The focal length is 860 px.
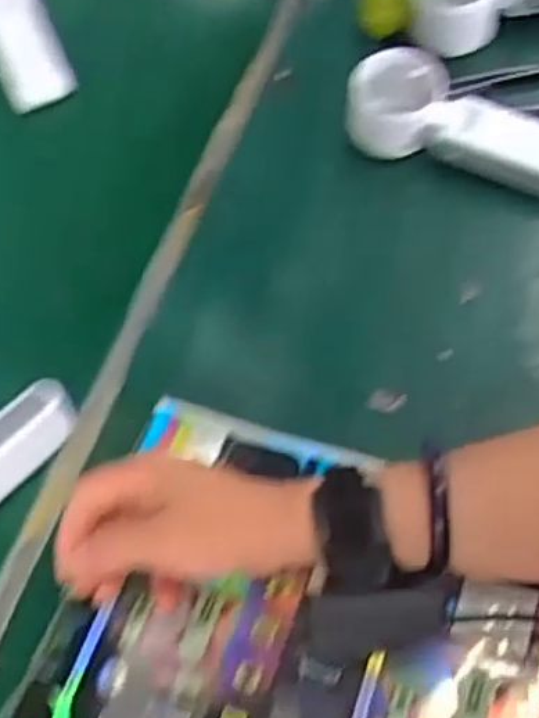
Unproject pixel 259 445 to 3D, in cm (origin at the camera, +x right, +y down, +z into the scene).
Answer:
(-0.5, 5.1, 50.7)

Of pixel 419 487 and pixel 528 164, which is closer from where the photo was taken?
pixel 419 487

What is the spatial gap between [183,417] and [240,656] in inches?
5.55

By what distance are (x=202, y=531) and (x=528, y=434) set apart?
0.17 metres

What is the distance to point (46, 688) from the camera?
0.45 meters

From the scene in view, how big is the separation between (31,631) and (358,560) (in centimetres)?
17.6

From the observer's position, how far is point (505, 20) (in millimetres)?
631

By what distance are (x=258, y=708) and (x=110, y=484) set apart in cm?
13.7

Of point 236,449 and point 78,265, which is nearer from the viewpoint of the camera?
point 236,449

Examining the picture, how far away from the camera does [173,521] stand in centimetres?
42.6

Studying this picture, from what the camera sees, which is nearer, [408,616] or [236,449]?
[408,616]

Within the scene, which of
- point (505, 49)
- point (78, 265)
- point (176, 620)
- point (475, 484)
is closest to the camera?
point (475, 484)

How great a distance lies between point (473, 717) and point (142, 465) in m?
0.21

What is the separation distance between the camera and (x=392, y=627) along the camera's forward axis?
0.43 meters

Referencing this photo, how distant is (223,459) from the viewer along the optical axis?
0.50 meters

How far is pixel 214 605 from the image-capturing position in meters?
0.47

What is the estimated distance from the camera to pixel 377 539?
420 millimetres

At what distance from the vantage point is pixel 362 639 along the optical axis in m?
0.43

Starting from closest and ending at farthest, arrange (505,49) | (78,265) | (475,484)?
(475,484) → (505,49) → (78,265)

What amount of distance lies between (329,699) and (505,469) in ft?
0.48

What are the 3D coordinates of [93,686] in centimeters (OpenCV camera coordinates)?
(-9.1, 17.0, 44.9)

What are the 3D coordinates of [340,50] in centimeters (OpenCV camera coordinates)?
(5.3, -23.1, 64.6)

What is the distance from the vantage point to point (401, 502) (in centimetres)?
41.9
